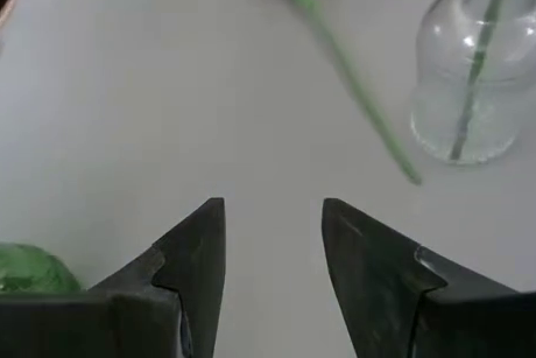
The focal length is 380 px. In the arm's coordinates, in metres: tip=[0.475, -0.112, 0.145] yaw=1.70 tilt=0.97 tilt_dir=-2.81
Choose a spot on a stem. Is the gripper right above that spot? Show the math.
Stem: pixel (453, 149)
Spot straight below the gripper: (324, 313)
Error right in the image ≈ 0.091 m
Error up in the image ≈ 0.087 m
Image right, in the arm's axes = (cos(yaw), sin(yaw)) = (cos(1.70), sin(1.70)) = (-0.129, 0.992)
Image up, in the arm's axes = (-sin(yaw), cos(yaw)) = (-0.992, -0.129)
Move = error right × image right + error up × image up = 0.091 × (-0.129, 0.992) + 0.087 × (-0.992, -0.129) = (-0.098, 0.079) m
Target = tip + move = (0.475, -0.112) + (-0.098, 0.079) = (0.377, -0.033) m
Length of the move = √((-0.098)² + 0.079²) = 0.126 m
Lined up (within 0.02 m)? 0.126 ≥ 0.02, so no
